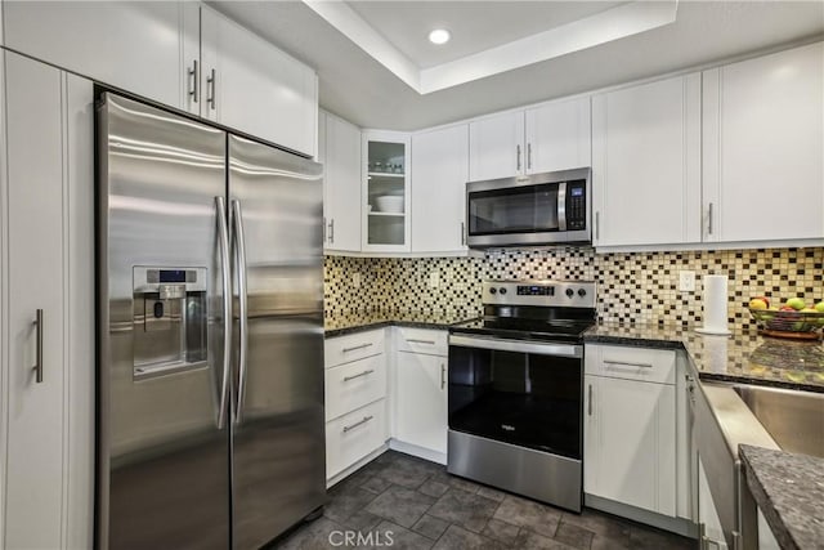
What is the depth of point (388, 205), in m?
2.91
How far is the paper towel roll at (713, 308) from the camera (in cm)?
196.9
